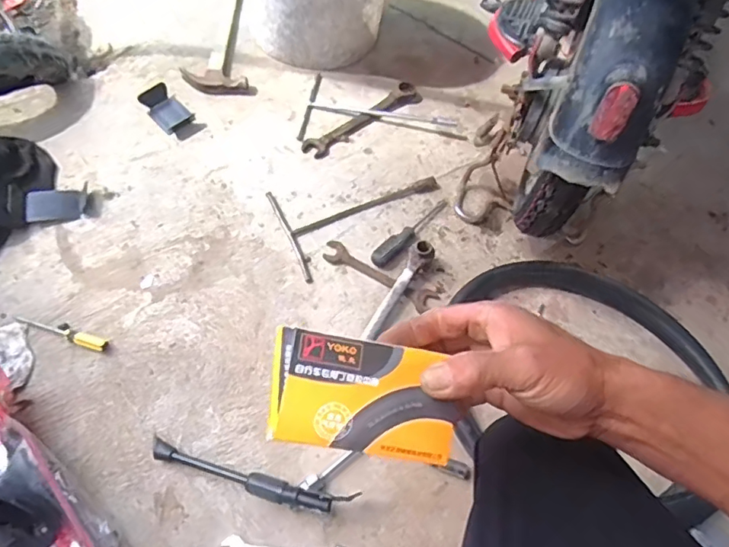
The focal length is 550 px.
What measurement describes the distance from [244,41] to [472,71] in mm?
507

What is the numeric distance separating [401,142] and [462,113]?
0.544 ft

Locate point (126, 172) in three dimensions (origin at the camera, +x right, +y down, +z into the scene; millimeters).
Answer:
(-419, -178, 981)

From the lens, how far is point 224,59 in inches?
43.47

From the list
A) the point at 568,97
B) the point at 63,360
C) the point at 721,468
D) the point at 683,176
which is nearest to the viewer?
the point at 721,468

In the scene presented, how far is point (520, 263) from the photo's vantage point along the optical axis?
2.921 ft

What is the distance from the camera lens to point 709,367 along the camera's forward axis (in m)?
0.852

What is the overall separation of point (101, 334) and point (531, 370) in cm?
70.2

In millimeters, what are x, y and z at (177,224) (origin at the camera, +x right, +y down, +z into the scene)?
(-311, -82, 923)

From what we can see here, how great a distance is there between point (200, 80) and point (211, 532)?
31.58 inches

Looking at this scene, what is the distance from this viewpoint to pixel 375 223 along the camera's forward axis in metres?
0.929

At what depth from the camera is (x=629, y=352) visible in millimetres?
875

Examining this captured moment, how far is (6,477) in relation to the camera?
679 millimetres

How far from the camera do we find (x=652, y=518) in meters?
0.419

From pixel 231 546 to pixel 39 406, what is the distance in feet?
1.086

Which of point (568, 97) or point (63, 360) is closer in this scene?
point (568, 97)

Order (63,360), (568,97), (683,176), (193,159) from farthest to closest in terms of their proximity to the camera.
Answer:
1. (683,176)
2. (193,159)
3. (63,360)
4. (568,97)

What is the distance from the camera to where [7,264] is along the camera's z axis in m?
0.888

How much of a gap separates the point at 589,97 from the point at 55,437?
78.9cm

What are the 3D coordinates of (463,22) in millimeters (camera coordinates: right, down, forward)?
(236, -597, 1298)

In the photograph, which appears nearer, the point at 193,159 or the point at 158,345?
the point at 158,345

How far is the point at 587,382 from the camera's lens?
1.046 feet

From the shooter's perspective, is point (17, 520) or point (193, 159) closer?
point (17, 520)
